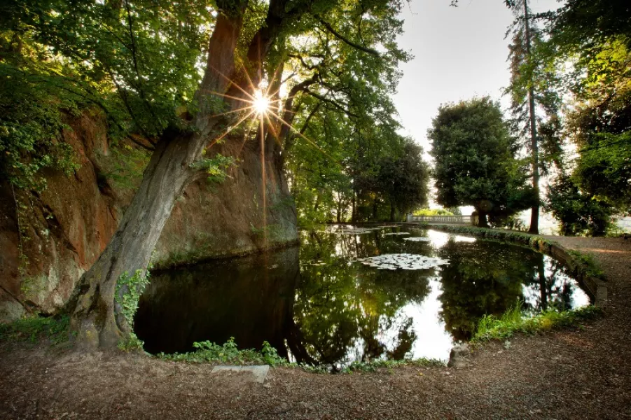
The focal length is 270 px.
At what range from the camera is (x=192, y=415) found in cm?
242

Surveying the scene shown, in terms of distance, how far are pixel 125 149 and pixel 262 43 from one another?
642 cm

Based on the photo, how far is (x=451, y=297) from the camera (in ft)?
22.3

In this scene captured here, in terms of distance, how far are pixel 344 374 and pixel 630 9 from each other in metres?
6.16

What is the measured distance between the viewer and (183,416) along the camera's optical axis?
239 cm

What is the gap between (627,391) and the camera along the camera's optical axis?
8.54ft

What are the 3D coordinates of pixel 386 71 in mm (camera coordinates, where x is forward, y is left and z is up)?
(9641, -2554, 4994)

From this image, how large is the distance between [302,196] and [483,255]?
1158 cm

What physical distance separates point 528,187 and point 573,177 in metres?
4.33

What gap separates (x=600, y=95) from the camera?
10.4 m

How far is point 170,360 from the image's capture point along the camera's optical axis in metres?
3.53

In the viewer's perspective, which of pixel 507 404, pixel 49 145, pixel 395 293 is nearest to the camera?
pixel 507 404

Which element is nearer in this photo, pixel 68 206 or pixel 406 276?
pixel 68 206

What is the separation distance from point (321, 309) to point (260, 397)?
3.84 meters

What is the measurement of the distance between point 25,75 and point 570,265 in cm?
1413

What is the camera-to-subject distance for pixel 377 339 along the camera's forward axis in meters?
4.94

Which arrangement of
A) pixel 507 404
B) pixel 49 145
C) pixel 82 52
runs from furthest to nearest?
pixel 49 145, pixel 82 52, pixel 507 404

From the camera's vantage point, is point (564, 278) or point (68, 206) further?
point (564, 278)

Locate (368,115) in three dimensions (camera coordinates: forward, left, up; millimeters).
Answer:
(9984, -1964, 3522)

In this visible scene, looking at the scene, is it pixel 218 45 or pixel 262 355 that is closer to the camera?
pixel 262 355

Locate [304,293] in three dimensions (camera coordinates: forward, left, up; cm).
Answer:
(766, 30, -240)

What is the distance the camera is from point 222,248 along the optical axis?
11969mm

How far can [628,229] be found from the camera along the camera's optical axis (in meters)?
16.2
